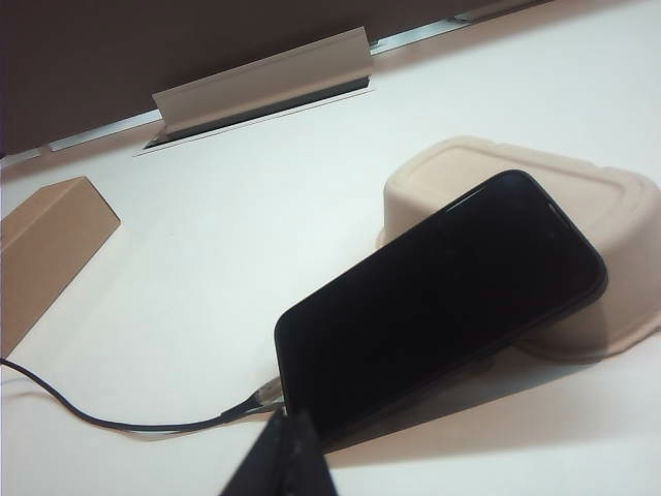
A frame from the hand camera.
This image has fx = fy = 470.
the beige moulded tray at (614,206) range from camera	0.231 m.
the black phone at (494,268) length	0.165 m.
